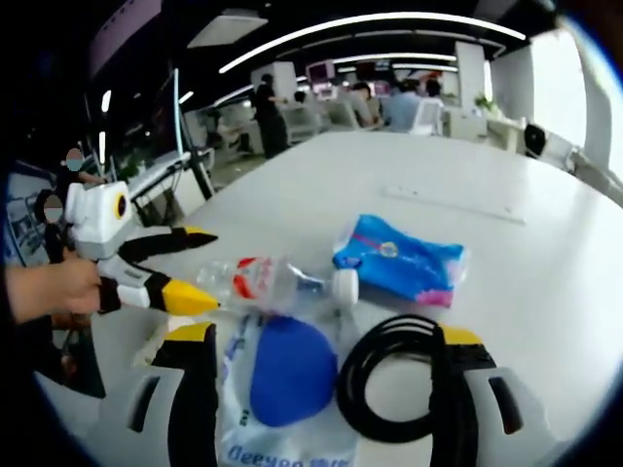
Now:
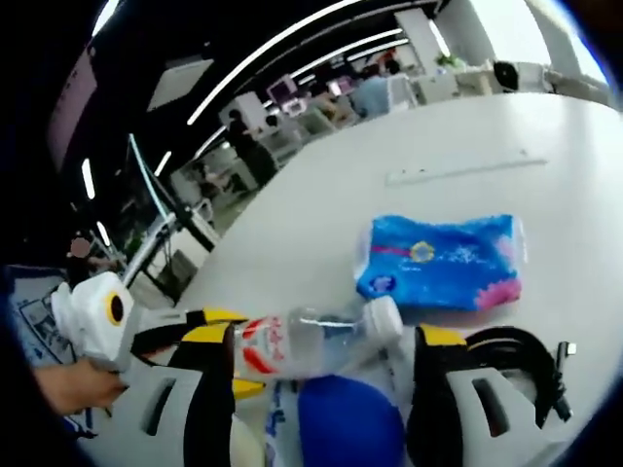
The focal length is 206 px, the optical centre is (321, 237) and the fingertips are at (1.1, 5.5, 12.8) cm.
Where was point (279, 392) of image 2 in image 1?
[246, 324]
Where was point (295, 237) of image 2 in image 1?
[292, 208]
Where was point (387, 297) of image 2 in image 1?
[354, 272]
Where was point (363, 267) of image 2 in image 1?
[342, 245]
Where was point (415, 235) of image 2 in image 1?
[387, 237]
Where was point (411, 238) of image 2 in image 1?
[384, 237]
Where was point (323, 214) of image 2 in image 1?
[321, 198]
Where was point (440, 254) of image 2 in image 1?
[402, 255]
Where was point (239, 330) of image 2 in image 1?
[234, 261]
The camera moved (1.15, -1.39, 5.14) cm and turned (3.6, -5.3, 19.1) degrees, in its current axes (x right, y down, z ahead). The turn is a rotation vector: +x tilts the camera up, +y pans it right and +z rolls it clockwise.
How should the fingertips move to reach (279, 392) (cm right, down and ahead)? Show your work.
In image 1: (246, 324)
Lens distortion: too large to triangulate
Depth by eye ≈ 13.9 cm
Right of the camera ≈ -3.6 cm
Down from the camera ≈ 13.5 cm
From the fingertips = (right, down, depth) - fingertips = (-3.6, 13.5, 13.9) - (1.1, 5.5, 12.8) = (-4.7, 8.0, 1.1) cm
Would the fingertips close on that exact spot? no
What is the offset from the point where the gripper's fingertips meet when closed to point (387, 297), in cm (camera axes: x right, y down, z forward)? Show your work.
In image 1: (354, 272)
Lens distortion: too large to triangulate
Depth by eye ≈ 12.6 cm
Right of the camera ≈ 4.3 cm
Down from the camera ≈ 3.9 cm
From the fingertips = (right, down, depth) - fingertips = (4.3, 3.9, 12.6) - (1.1, 5.5, 12.8) = (3.2, -1.6, -0.2) cm
Would the fingertips close on that exact spot? maybe
